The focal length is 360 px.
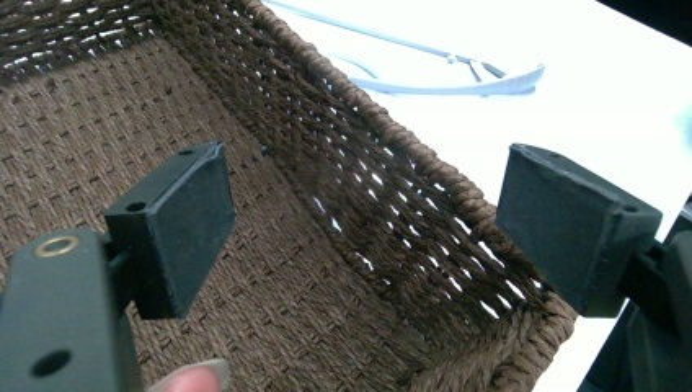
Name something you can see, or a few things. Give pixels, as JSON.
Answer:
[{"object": "hanger", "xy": [454, 89]}]

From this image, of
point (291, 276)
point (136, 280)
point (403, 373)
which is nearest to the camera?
point (136, 280)

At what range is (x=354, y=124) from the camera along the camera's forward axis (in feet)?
0.527

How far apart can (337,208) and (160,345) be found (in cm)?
12.4

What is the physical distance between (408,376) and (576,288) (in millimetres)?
149

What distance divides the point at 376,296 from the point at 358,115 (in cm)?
12.1

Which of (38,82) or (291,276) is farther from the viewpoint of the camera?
(38,82)

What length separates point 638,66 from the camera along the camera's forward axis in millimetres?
428

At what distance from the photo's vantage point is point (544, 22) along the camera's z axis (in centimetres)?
46.0

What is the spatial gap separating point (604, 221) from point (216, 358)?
18.9 cm

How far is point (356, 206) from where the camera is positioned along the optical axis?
0.653 feet

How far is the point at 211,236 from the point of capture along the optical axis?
89mm

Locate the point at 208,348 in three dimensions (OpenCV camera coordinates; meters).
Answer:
(-0.076, 0.083, 0.193)

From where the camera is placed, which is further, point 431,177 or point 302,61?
point 302,61

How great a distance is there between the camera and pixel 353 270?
0.230 meters

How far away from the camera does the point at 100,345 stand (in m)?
0.048

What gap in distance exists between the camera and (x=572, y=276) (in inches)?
3.07

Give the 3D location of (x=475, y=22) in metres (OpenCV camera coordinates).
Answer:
(0.161, -0.216, 0.436)
